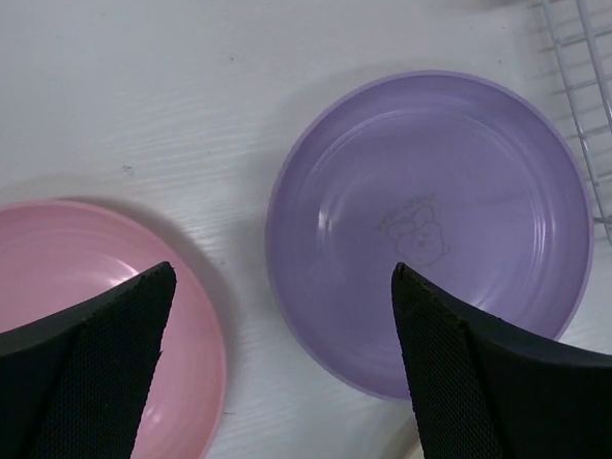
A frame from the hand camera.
If the gripper were to line up with the dish rack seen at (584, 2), would it shift left or right?
A) left B) right
-> B
what is distance of the dish rack to the camera
A) 13.6 cm B) 26.5 cm C) 7.0 cm D) 3.6 cm
-> B
